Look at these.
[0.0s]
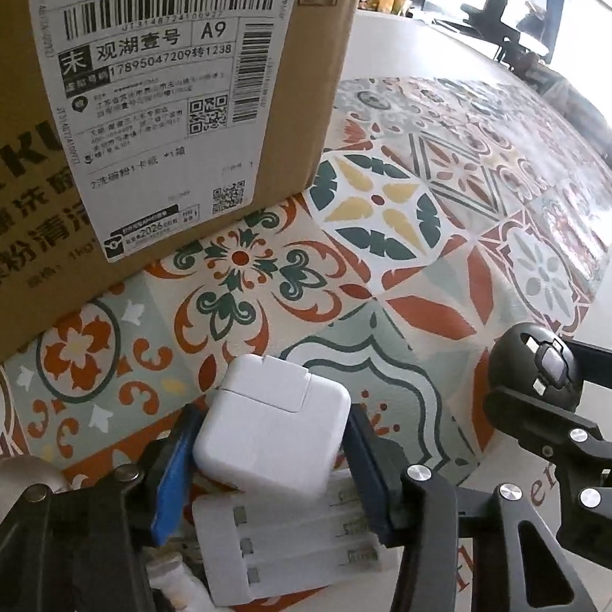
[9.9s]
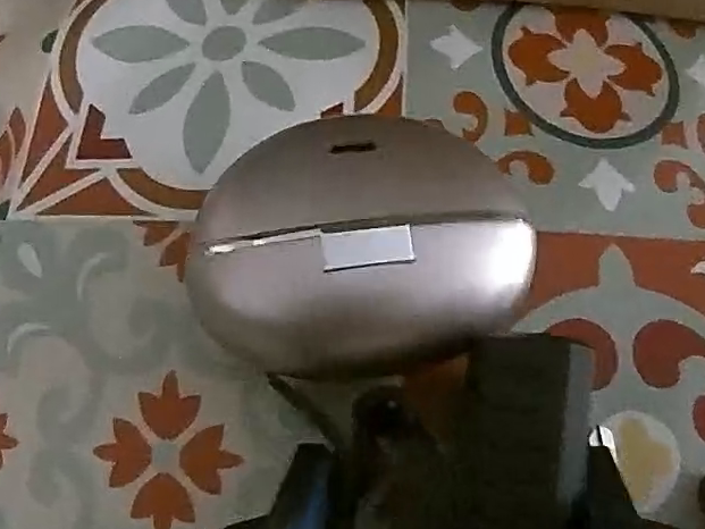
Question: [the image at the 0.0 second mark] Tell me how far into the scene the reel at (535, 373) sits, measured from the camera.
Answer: 102 mm

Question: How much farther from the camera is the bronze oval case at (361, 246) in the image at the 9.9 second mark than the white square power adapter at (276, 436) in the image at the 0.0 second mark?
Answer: 20 mm

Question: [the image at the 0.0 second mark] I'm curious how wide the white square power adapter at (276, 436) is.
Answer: 42 mm

